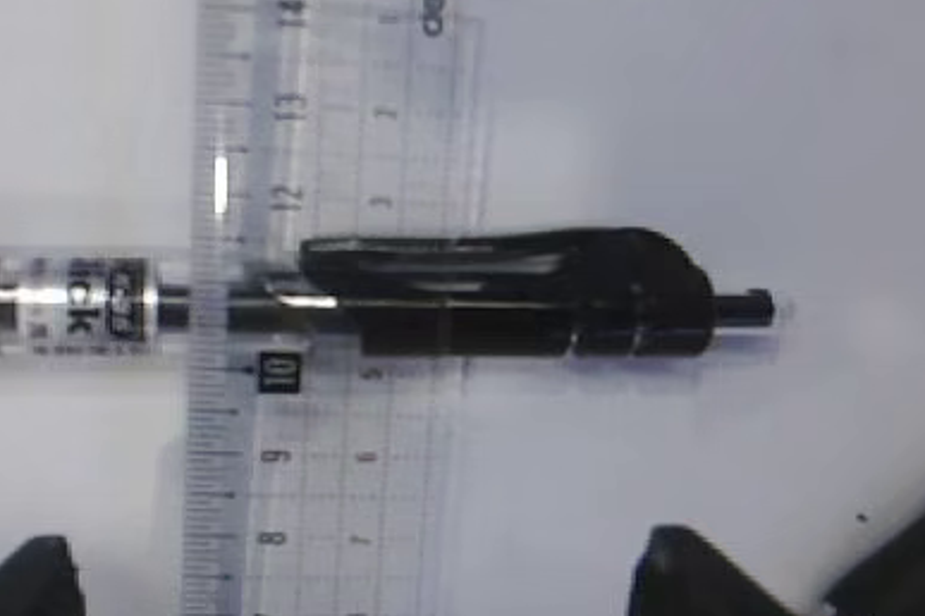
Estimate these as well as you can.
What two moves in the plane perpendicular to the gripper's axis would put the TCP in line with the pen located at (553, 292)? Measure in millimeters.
right: 24mm, then up: 20mm
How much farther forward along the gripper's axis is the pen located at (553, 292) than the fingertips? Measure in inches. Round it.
roughly 1in
